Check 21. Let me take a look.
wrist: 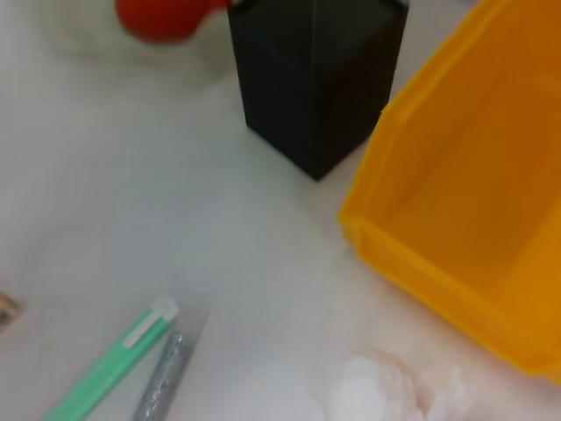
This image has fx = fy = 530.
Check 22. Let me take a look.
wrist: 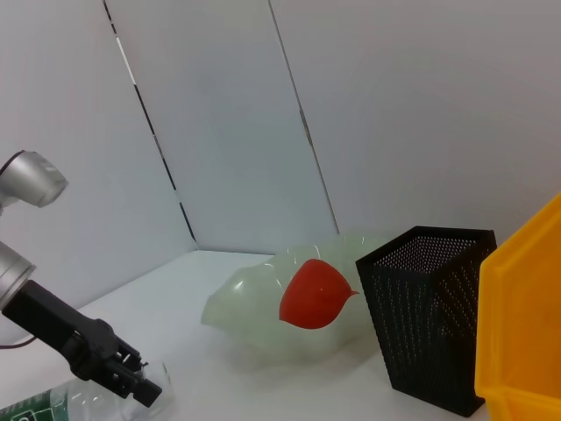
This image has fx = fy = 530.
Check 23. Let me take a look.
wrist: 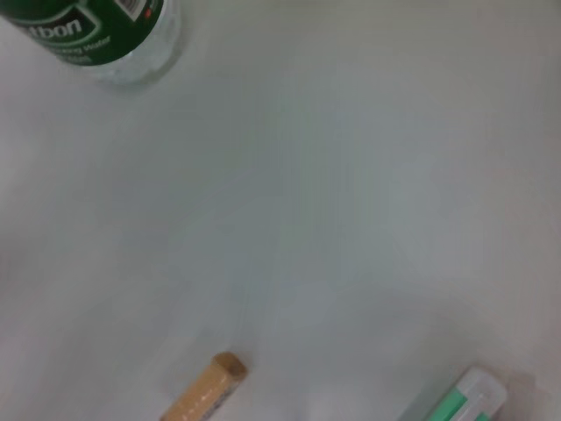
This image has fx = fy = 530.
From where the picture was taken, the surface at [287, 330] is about 0.221 m away.
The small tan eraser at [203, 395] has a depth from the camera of 0.201 m.
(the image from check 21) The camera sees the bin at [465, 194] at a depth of 0.367 m.
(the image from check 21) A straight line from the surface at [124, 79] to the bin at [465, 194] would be 0.279 m long.
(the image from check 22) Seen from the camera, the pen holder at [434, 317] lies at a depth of 0.351 m.
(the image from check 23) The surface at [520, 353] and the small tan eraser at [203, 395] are 0.121 m apart.
